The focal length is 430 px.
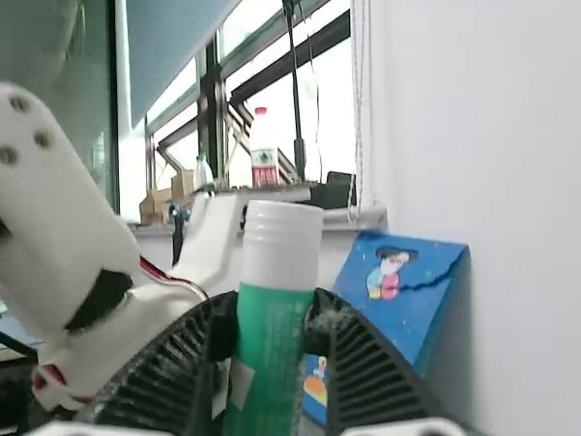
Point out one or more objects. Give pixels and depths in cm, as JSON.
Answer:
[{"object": "blue box", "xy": [400, 288], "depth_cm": 54.9}, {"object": "glue stick", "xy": [271, 322], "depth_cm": 11.0}]

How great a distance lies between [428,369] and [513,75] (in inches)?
14.82

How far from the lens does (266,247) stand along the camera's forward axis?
11.0 centimetres

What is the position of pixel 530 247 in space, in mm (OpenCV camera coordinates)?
(254, 32, 459)

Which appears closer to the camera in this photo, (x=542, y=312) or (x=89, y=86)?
(x=542, y=312)

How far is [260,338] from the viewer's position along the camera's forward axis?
0.110m

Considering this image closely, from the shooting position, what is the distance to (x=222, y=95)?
145.8cm

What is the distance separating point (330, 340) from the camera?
0.106 m

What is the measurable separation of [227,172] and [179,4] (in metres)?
0.536

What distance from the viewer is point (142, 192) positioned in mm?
2219

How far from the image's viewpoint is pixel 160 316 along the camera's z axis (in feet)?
0.499

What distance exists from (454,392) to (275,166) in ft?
1.934

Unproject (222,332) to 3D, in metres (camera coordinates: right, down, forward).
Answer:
(-0.017, 0.029, 0.112)

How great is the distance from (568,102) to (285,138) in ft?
2.413

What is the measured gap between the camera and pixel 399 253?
57.8cm

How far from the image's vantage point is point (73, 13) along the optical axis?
2269 millimetres

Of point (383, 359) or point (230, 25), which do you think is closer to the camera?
point (383, 359)

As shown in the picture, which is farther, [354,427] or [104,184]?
[104,184]
